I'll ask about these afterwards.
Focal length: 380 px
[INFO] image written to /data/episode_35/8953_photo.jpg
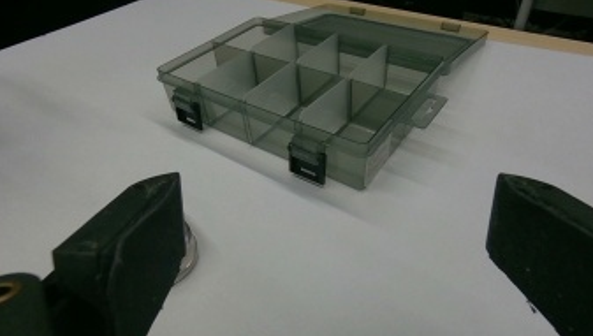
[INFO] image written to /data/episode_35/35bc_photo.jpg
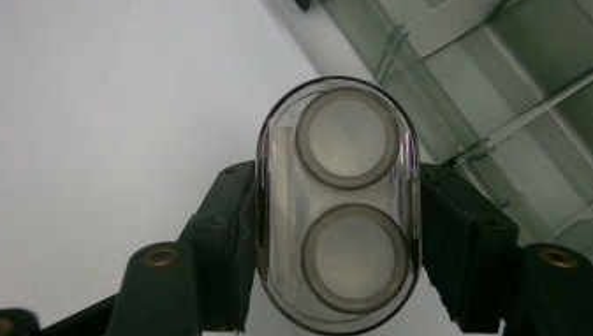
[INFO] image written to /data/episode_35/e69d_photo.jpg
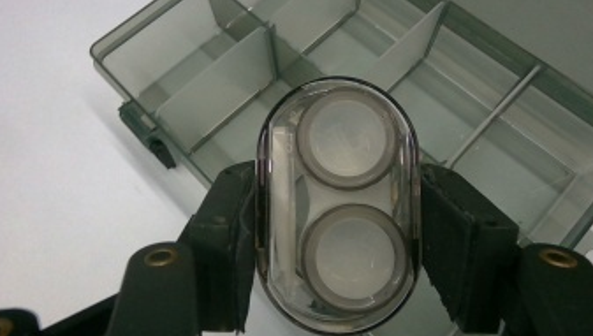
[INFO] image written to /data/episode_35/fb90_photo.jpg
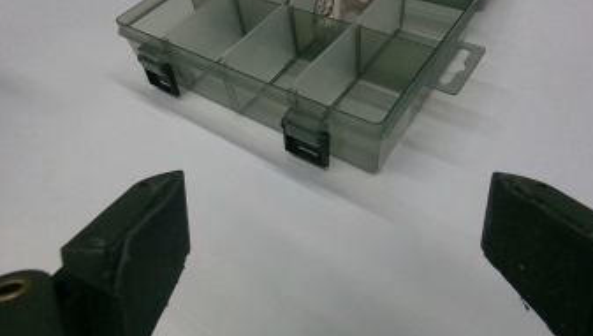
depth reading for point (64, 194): 22 centimeters.
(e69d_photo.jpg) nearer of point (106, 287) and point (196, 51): Point (106, 287).
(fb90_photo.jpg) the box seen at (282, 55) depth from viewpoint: 25 centimeters.
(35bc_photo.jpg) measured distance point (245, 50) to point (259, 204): 11 centimeters.
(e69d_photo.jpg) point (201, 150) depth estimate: 19 centimeters.
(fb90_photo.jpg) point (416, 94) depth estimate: 19 centimeters.
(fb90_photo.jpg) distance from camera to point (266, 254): 18 centimeters.
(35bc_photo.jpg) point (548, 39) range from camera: 16 centimeters.
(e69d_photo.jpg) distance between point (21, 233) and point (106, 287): 5 centimeters.
